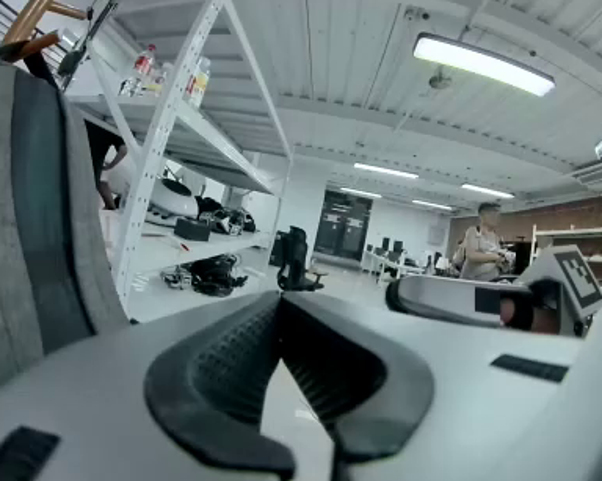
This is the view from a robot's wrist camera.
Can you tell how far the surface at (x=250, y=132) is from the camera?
~1814 millimeters

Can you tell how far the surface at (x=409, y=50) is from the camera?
~1632 millimeters

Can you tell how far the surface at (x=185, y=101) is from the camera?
~536 millimeters

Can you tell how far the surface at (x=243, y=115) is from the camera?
~1470 millimeters

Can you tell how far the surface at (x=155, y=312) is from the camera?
~1074 millimeters

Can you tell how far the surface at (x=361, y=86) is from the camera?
~2414 millimeters

